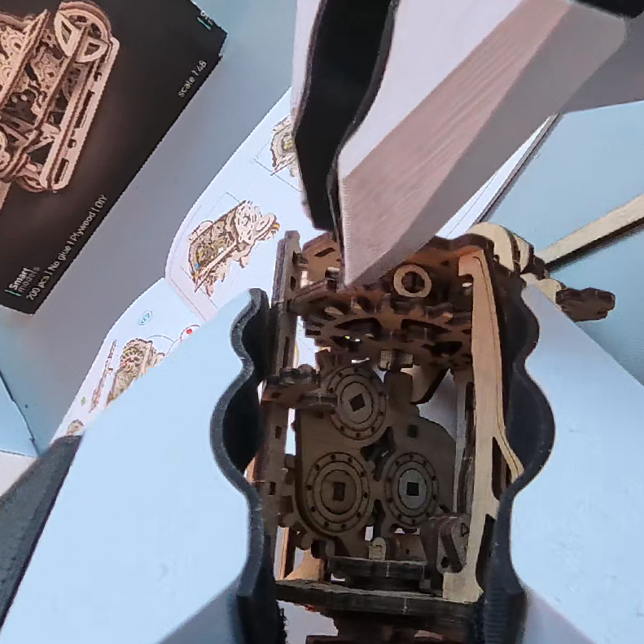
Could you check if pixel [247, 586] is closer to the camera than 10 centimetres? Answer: Yep
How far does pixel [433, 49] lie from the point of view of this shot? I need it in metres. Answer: 0.086
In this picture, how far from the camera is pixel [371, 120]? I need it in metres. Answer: 0.099
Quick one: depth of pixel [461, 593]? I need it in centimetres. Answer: 11.7
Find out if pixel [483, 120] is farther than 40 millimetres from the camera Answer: Yep
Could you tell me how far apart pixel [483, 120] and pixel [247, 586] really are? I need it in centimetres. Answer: 6.5
